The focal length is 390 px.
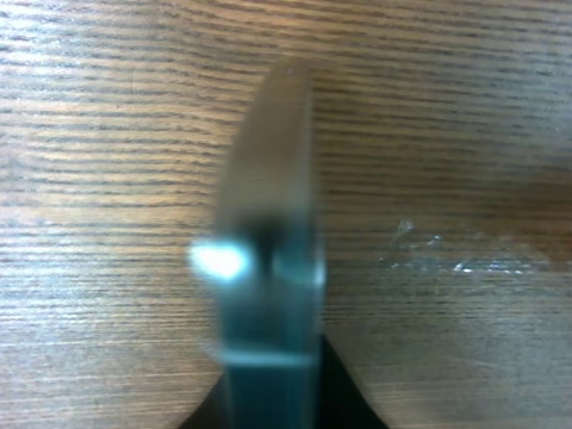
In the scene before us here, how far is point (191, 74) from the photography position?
9.2cm

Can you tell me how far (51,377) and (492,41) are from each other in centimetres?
16.4

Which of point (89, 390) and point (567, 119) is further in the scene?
point (89, 390)

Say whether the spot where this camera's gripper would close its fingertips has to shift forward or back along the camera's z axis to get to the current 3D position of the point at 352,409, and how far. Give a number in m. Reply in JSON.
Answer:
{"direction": "back", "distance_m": 0.036}

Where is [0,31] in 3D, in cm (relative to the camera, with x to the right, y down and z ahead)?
(-6.2, -4.0, 8.5)

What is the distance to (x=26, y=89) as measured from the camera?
0.090 metres

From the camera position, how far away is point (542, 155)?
0.363 feet

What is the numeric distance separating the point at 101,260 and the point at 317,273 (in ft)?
0.205

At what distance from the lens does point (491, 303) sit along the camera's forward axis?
0.132m

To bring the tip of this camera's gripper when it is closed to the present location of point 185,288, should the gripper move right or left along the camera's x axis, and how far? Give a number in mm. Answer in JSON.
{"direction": "left", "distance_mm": 31}

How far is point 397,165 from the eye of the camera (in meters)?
0.107

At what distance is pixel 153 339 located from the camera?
0.124 metres

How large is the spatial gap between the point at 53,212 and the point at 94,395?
0.223 ft

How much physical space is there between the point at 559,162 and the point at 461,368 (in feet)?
0.270

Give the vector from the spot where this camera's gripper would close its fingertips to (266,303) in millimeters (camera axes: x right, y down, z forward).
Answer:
(-7, -7, 22)

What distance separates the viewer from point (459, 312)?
0.435ft

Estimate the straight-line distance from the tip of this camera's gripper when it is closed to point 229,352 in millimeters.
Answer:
40

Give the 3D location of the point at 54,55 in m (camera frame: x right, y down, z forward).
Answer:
(-0.052, -0.036, 0.088)

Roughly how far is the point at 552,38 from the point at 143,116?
0.105 m

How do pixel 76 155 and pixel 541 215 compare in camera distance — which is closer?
pixel 76 155

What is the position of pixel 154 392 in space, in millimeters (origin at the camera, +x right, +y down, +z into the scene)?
(-45, 62, 134)

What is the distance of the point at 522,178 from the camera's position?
0.113 meters

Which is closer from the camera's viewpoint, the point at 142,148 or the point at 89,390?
the point at 142,148

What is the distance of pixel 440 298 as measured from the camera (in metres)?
0.129

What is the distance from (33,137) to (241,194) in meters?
0.052
